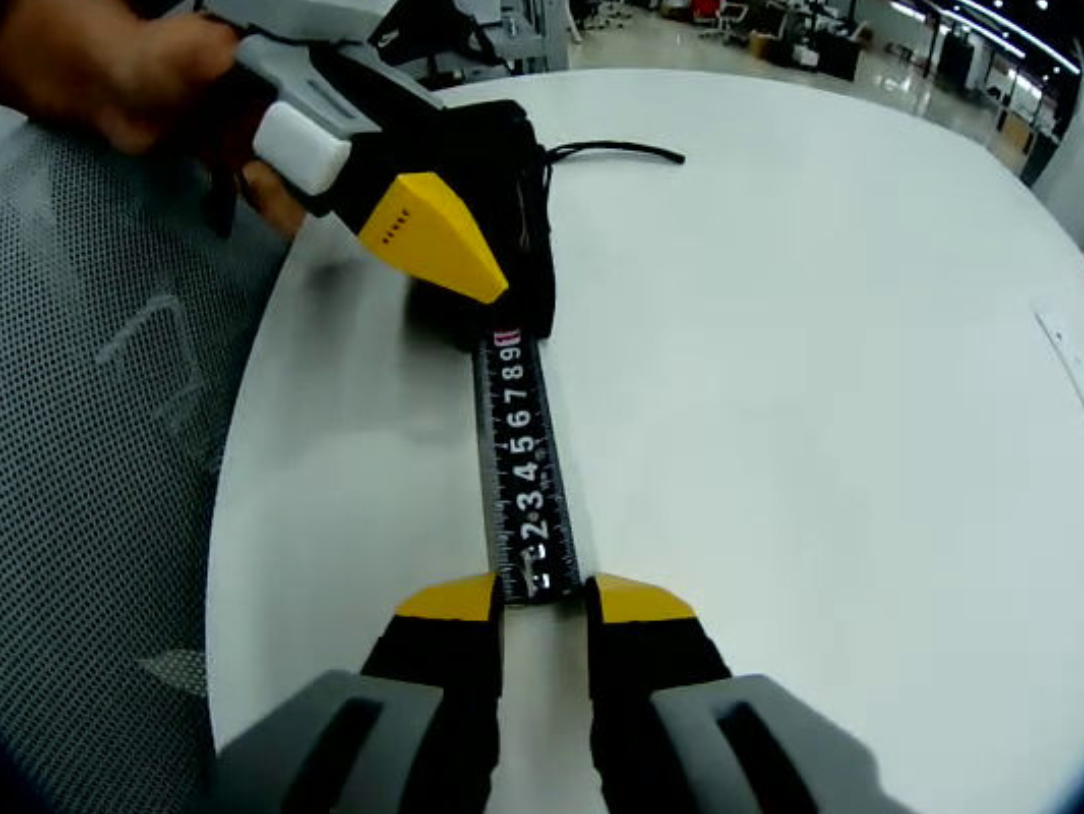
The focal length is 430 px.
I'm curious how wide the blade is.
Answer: 0.024 metres
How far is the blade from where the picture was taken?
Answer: 0.140 metres
